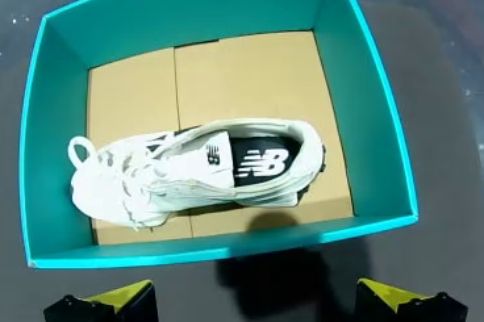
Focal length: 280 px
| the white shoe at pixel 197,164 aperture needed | 0.075 meters |
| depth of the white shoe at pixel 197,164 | 0.251 meters |
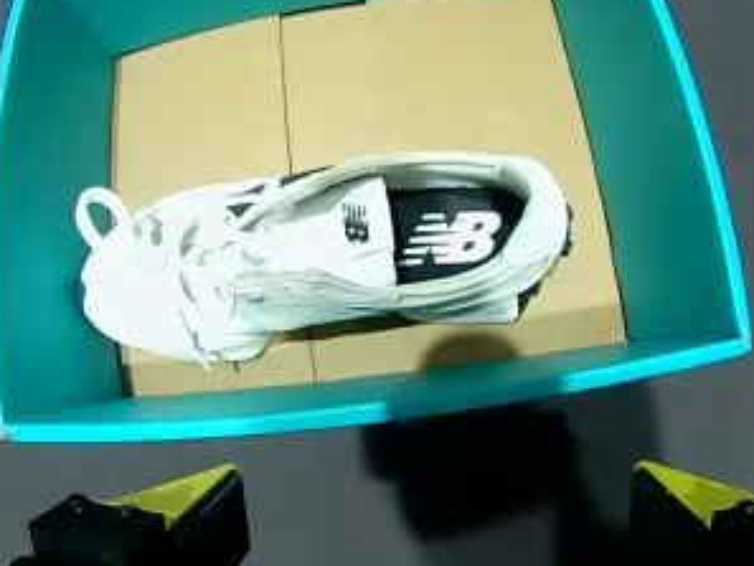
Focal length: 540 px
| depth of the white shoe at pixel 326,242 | 0.251 meters |
